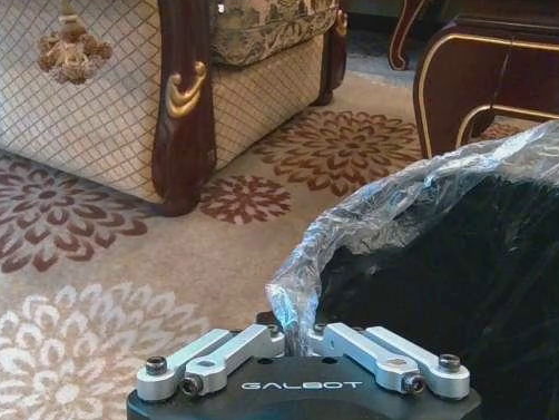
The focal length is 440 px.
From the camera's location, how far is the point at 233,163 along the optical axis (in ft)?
3.870

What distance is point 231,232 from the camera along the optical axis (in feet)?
3.002

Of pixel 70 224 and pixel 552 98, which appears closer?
pixel 552 98

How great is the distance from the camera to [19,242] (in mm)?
855

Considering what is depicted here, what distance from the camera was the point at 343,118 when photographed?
147.6cm

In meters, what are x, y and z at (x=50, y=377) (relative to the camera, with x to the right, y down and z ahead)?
(-0.325, 0.238, 0.604)

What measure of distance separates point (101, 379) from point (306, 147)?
0.860 meters

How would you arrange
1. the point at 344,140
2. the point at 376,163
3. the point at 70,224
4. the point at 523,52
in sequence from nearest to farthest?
the point at 523,52 → the point at 70,224 → the point at 376,163 → the point at 344,140

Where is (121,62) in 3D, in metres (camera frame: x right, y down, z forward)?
(-0.285, -0.266, 0.786)

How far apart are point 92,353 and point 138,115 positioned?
426 millimetres

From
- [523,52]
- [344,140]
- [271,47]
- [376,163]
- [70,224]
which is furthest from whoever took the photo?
[344,140]

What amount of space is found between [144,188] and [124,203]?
0.156m

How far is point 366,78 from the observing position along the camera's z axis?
6.178ft

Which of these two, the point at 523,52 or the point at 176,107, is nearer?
the point at 523,52

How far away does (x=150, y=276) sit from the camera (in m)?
0.791

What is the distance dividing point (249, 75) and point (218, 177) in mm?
260

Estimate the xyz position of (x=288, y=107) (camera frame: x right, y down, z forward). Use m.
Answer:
(0.027, -0.301, 1.300)

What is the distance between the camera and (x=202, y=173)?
37.58 inches

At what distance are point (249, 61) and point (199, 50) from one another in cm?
15.7

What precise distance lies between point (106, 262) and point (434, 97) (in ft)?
2.128

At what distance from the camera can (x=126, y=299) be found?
739 mm

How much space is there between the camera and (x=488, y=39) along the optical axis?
635mm

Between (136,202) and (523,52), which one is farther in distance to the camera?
(136,202)
